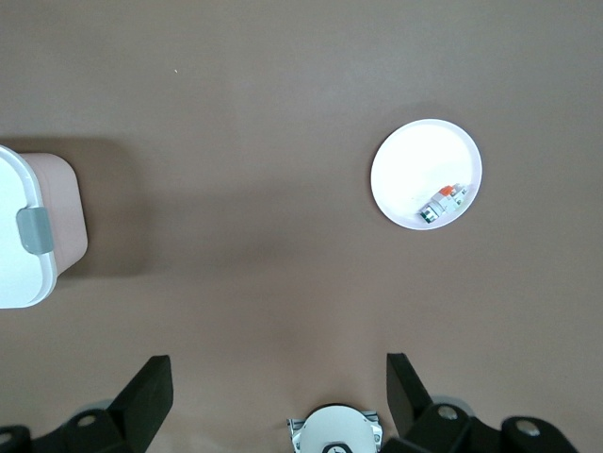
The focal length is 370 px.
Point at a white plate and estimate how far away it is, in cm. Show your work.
Pixel: (430, 155)
Edges: (371, 174), (480, 174)
Apparent span = 480 - 371 = 109 px
Physical span ~ 18.4 cm
Depth = focal length * physical span / apparent span = 370 * 18.4 / 109 = 62.5 cm
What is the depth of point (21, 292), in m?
0.520
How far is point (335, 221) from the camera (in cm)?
64.7
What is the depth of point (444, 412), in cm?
10.3
